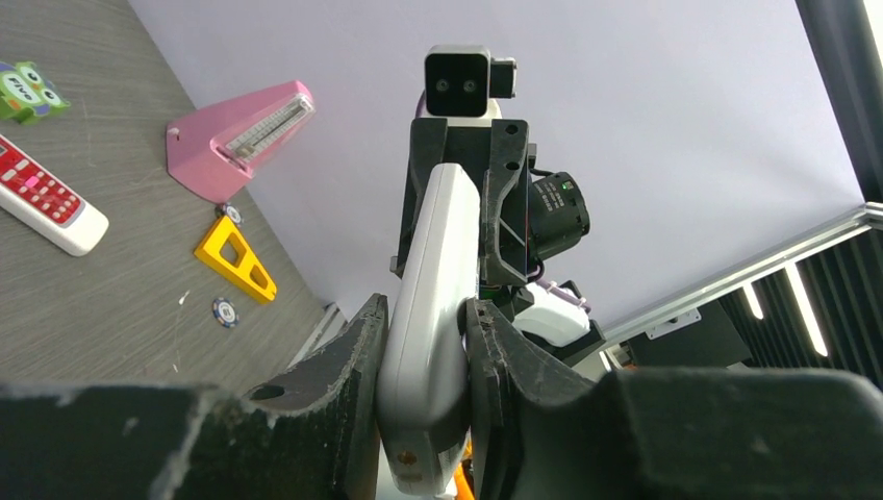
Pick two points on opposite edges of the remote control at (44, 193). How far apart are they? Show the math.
Actual span ~ 5.0 cm
Opposite edges: (23, 222), (57, 178)
Span in pixels = sqrt((57 - 23)**2 + (222 - 178)**2) = 56 px
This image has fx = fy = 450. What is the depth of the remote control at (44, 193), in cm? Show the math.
Depth = focal length * actual span / span in pixels = 450 * 5.0 / 56 = 40.2 cm
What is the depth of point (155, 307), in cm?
46.1
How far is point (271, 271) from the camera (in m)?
0.707
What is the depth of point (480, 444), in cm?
9.2
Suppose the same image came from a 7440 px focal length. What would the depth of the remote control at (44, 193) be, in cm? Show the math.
Depth = focal length * actual span / span in pixels = 7440 * 5.0 / 56 = 664.3 cm
